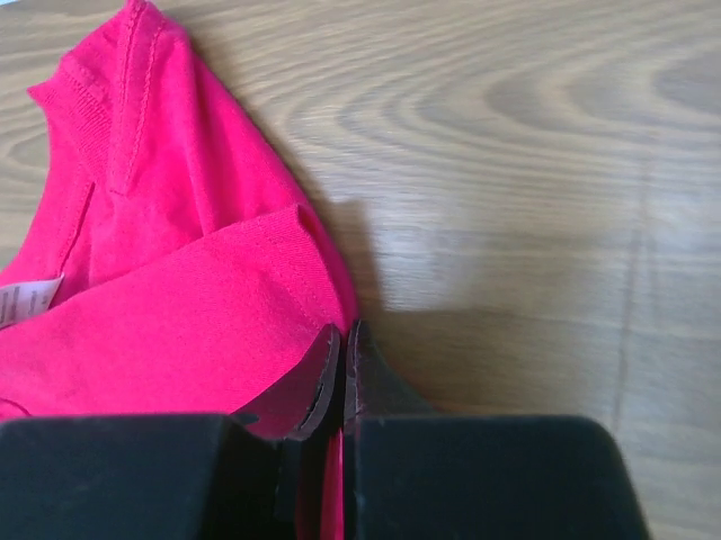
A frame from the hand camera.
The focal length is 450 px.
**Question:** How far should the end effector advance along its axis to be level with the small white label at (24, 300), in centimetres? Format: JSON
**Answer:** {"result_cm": 3}

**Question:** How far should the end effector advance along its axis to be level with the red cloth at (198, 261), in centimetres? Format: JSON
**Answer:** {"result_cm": 2}

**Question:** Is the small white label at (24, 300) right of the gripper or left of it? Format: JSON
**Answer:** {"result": "left"}

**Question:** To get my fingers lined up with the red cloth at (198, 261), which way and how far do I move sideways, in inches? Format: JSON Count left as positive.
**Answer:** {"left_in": 2}

